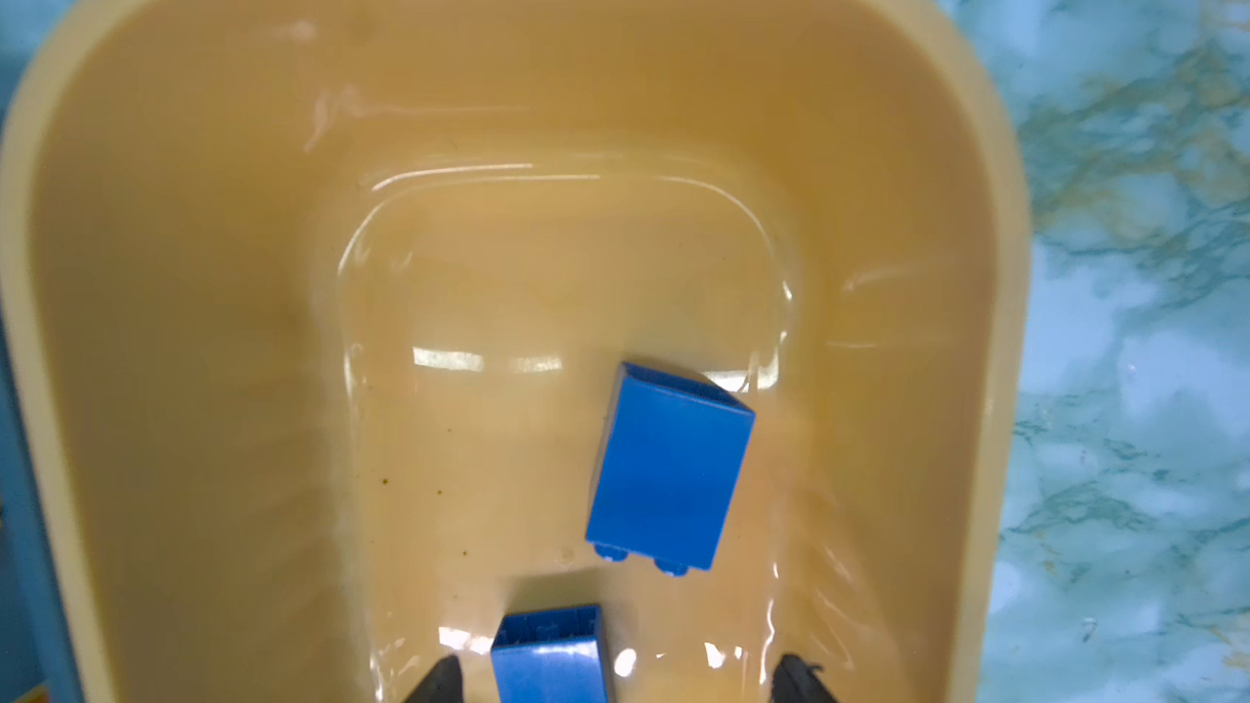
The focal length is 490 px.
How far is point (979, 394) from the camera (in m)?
0.079
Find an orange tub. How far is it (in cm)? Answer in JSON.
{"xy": [101, 280], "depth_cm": 8.7}
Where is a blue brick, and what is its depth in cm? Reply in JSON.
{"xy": [553, 683], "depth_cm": 14.1}
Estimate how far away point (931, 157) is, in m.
0.079
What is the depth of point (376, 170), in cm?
13.1
